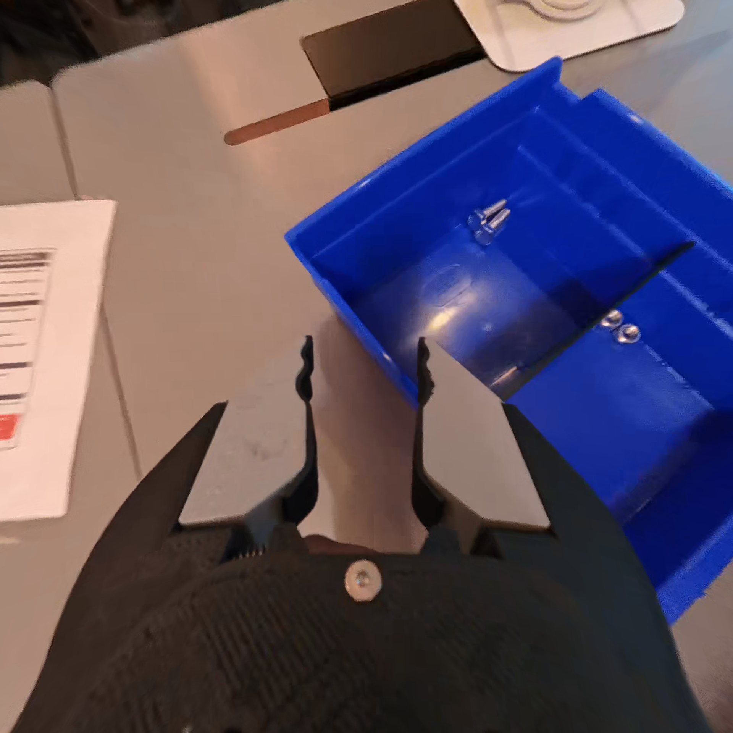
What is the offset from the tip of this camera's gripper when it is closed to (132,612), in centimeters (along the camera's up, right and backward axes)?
(-5.4, -3.7, 10.3)

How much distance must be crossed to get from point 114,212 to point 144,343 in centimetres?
14.2

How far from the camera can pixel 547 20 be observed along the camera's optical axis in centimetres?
34.0

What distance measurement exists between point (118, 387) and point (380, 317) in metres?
0.225

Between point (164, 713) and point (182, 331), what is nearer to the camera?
point (164, 713)

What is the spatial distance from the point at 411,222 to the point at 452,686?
0.808ft

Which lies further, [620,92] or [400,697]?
[620,92]

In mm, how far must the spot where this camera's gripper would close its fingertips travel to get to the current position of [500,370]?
150

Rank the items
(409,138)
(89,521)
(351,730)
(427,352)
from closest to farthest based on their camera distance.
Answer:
1. (351,730)
2. (427,352)
3. (89,521)
4. (409,138)

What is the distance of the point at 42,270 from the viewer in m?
0.280

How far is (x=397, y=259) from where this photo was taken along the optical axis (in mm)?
262

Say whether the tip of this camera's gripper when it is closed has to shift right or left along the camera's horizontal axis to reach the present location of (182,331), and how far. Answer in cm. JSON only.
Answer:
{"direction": "left", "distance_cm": 15.9}

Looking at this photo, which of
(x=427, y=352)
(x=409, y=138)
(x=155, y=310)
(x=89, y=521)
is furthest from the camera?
(x=409, y=138)

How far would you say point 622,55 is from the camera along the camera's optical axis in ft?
1.082

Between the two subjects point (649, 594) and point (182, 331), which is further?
point (182, 331)

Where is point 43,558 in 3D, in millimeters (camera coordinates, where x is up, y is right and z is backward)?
(-140, -236, -225)

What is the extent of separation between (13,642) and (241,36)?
0.592m

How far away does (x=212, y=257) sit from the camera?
0.929ft

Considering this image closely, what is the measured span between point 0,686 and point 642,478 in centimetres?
47.2

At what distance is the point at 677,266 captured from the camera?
20.5 centimetres

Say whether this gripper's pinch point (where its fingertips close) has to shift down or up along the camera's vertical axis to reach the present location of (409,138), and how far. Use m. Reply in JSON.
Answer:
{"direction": "up", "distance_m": 0.217}

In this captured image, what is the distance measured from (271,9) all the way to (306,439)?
1.732 feet

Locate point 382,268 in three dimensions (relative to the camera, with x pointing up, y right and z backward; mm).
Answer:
(82, 13, -257)

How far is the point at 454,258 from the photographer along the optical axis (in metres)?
0.276

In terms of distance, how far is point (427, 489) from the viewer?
71mm

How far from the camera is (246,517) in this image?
0.062 meters

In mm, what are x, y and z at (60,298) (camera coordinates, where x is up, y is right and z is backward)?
(61, -272, -273)
